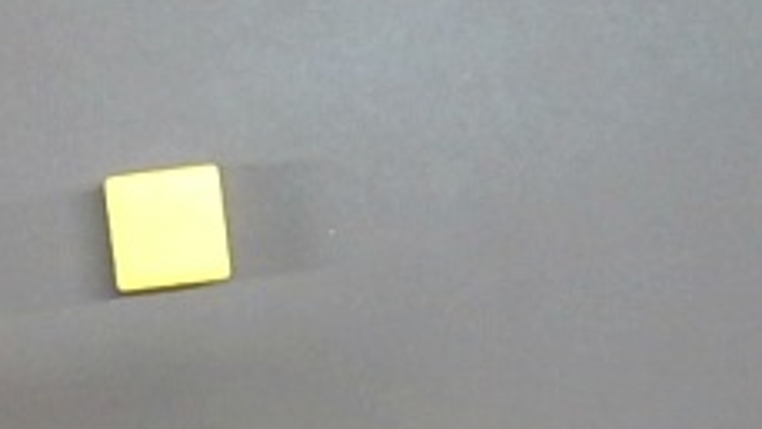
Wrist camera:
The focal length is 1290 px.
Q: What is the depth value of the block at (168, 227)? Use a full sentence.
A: The estimated depth of the block at (168, 227) from the camera is 57.2 cm.
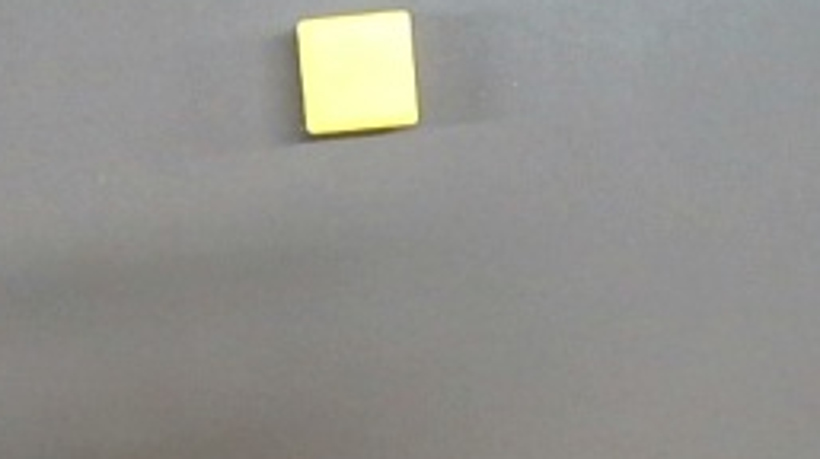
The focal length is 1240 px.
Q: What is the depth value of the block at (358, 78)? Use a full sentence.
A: The estimated depth of the block at (358, 78) from the camera is 55.7 cm.
